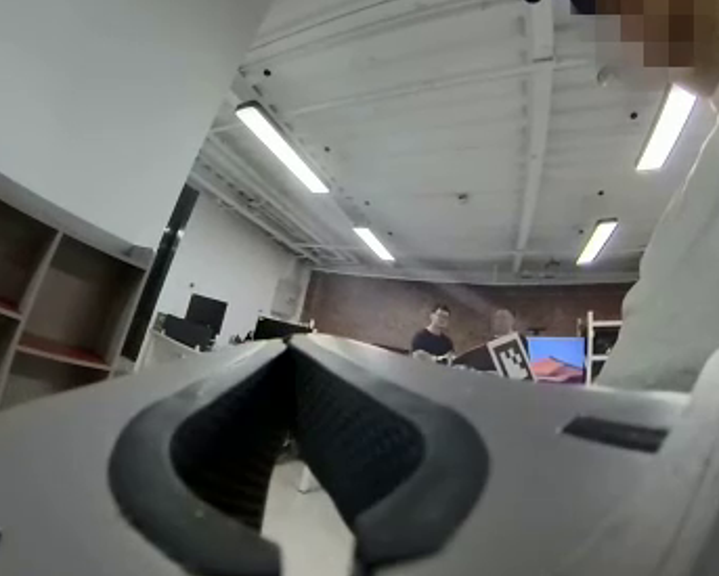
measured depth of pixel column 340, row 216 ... 432 cm
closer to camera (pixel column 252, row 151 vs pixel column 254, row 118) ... Pixel column 254, row 118
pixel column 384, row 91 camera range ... 195 cm
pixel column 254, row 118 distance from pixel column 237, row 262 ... 336 cm
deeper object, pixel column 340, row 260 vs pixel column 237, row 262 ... Pixel column 340, row 260
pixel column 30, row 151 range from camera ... 44 cm
